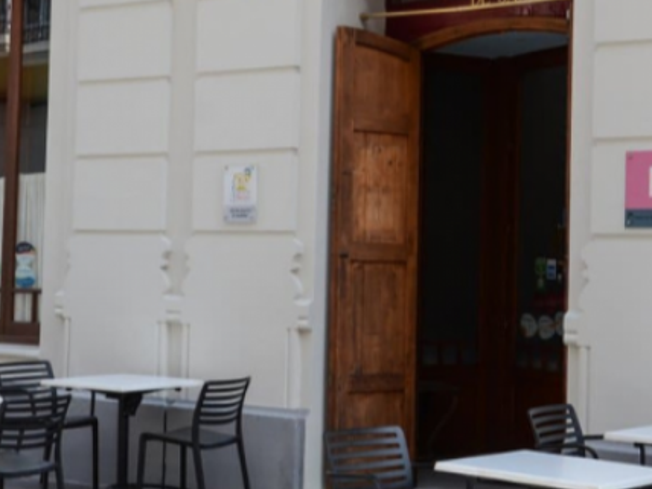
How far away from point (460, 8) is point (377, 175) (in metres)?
1.35

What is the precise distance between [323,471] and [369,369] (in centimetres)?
80

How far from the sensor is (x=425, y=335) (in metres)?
11.2

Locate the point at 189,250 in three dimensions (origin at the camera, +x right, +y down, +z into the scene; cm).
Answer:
(-101, 4, 995)

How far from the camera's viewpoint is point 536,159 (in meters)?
11.4

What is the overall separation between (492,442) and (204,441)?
3.21 m

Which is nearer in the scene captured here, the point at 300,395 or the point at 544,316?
the point at 300,395

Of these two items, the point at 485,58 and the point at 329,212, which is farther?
the point at 485,58

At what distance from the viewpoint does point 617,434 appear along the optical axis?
701 cm

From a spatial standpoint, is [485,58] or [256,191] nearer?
[256,191]

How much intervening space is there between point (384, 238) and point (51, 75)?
10.4 ft

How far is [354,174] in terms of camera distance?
31.3 ft

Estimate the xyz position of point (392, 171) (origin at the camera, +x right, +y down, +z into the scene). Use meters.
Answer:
(0.49, -0.54, 9.86)

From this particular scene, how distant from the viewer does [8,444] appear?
7.78 metres

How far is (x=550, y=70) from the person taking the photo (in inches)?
444

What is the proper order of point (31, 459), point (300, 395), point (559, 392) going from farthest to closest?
point (559, 392), point (300, 395), point (31, 459)

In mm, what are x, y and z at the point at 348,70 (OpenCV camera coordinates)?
(157, -1229, 9418)

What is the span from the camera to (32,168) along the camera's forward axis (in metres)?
11.4

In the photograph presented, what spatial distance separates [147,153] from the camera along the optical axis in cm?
1022

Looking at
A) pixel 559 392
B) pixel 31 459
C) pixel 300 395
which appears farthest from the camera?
pixel 559 392

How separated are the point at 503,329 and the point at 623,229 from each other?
3.63 meters

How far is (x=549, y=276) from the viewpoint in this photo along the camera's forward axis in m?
11.3

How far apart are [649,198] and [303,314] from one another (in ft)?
8.80
